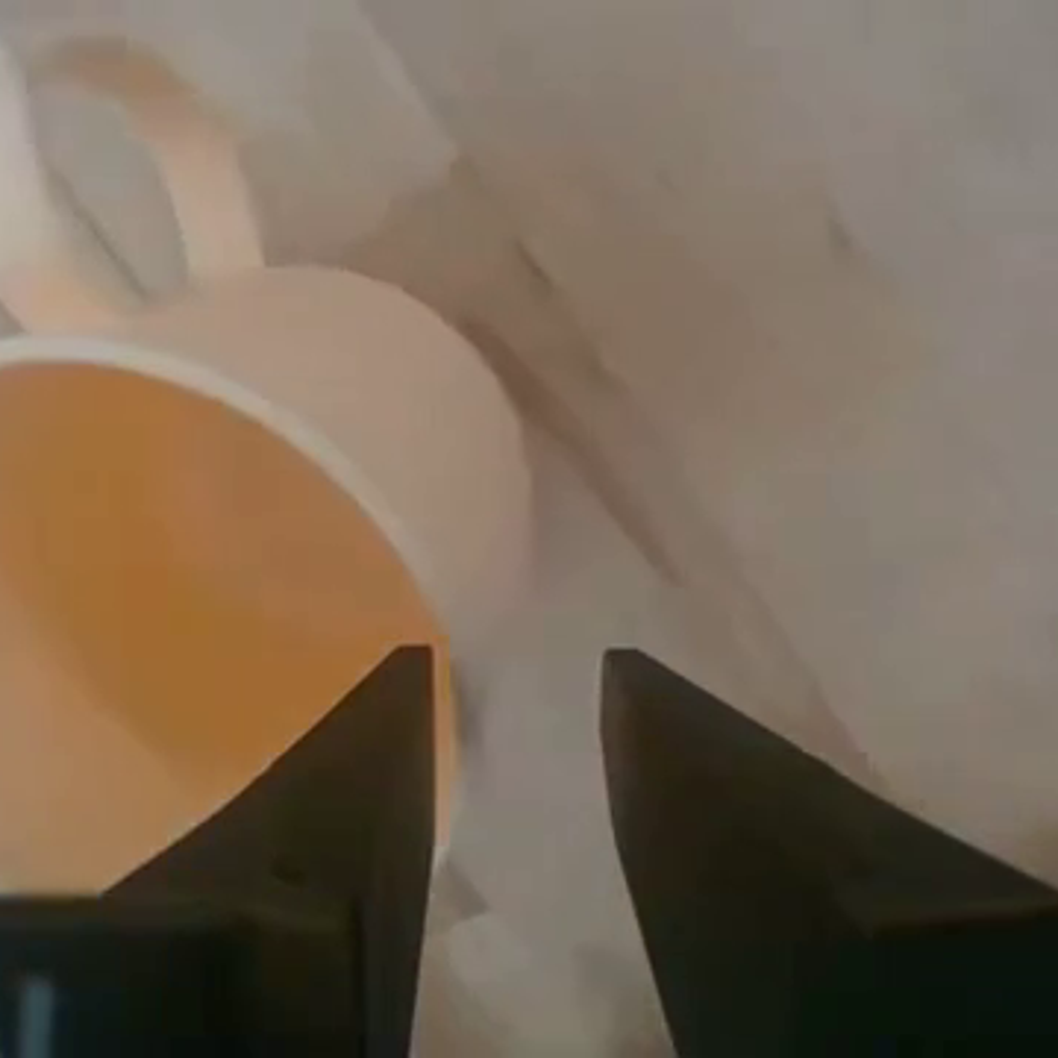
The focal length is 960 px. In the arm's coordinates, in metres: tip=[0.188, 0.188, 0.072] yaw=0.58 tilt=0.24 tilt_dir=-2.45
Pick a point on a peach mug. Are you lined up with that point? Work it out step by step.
Peach mug: at (171, 559)
Spot straight below the gripper: (604, 462)
Error right in the picture ≈ -0.075 m
Error up in the picture ≈ -0.013 m
Picture right, in the arm's axes = (cos(yaw), sin(yaw)) = (cos(0.58), sin(0.58)) = (0.836, 0.548)
Picture up, in the arm's axes = (-sin(yaw), cos(yaw)) = (-0.548, 0.836)
Move = error right · picture right + error up · picture up = -0.075 · (0.836, 0.548) + (-0.013) · (-0.548, 0.836) = (-0.056, -0.052) m
Target = tip + move = (0.188, 0.188) + (-0.056, -0.052) = (0.132, 0.136) m
Length of the move = √((-0.056)² + (-0.052)²) = 0.076 m
Lined up (within 0.02 m)? 0.076 ≥ 0.02, so no
